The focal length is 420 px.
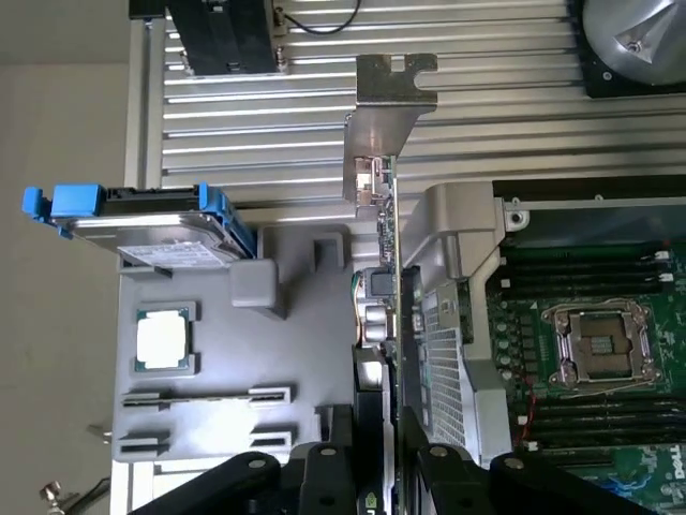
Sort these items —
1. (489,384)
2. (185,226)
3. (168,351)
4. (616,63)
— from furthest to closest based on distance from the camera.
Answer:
(616,63) → (168,351) → (185,226) → (489,384)

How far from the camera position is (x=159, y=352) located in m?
0.366

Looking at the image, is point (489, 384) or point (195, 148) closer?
point (489, 384)

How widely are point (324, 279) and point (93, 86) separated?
1.352 metres

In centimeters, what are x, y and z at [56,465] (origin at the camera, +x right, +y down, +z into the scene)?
(-81.3, 57.6, 118.5)

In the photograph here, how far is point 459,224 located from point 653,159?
33.9 centimetres

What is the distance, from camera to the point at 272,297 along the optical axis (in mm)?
255

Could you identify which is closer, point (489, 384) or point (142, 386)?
point (489, 384)

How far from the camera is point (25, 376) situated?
1226 mm

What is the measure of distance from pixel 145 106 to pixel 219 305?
0.230 m

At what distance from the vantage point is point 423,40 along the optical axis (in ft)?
1.510

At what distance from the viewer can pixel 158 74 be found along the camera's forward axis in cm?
44.4

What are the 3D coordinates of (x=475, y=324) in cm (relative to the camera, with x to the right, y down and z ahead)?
(7.7, 3.6, 24.5)

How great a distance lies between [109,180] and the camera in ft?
4.158

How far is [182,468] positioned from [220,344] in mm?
113

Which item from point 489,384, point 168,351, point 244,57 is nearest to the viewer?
point 489,384

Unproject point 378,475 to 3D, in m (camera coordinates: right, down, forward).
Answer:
(0.010, 0.058, 0.115)

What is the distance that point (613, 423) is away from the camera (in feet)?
1.182

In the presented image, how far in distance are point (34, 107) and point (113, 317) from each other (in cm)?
71.9

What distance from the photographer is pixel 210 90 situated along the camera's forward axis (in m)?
0.439

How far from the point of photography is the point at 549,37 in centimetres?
47.1

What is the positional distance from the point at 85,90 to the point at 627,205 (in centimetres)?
156.0

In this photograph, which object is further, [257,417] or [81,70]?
[81,70]
